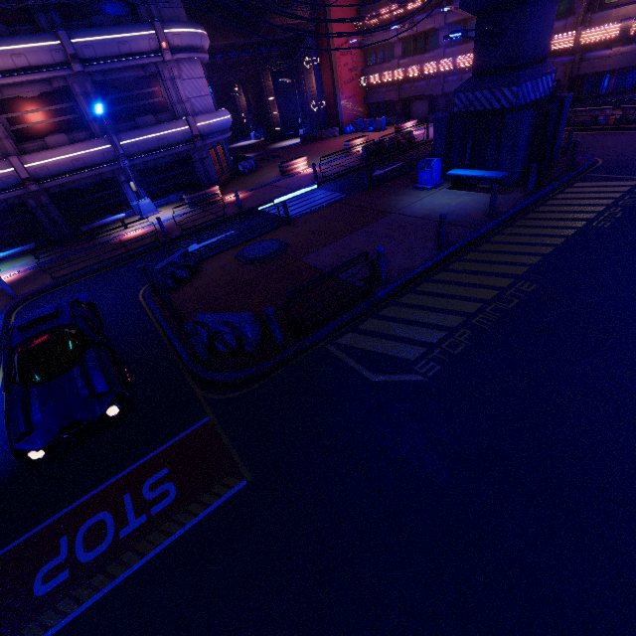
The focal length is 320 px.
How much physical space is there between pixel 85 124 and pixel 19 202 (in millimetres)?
5879

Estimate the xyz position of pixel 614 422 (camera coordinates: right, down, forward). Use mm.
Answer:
(4697, 1660, 5035)

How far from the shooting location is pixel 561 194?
12.4m

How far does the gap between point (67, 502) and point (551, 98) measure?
2083 cm

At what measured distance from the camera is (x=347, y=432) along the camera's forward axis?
574 centimetres

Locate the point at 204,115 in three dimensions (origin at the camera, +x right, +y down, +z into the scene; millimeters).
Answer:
(-7609, -13524, 21266)

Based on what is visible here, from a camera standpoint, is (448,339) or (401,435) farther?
(448,339)

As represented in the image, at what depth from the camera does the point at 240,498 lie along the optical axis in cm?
513

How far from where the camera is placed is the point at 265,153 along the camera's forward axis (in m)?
34.2

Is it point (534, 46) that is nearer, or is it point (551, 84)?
point (534, 46)

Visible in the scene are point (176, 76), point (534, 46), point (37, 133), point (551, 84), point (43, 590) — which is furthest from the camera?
point (176, 76)

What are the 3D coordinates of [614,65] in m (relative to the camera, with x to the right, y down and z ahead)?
(18.86, -16.08, 20.22)

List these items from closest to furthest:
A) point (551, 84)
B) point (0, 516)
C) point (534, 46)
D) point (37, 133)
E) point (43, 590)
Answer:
point (43, 590) → point (0, 516) → point (534, 46) → point (551, 84) → point (37, 133)

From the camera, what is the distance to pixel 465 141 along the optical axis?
1414 centimetres

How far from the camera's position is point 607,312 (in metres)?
6.96

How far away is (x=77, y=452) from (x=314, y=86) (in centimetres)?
3925

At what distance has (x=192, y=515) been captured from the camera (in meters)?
5.06

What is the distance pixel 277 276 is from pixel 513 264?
7.13m

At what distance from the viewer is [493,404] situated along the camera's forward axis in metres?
5.66

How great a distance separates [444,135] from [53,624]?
18.8 meters

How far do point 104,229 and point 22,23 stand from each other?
33.2ft

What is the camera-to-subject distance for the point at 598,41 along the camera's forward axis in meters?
19.9

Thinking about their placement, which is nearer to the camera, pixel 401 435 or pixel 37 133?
pixel 401 435
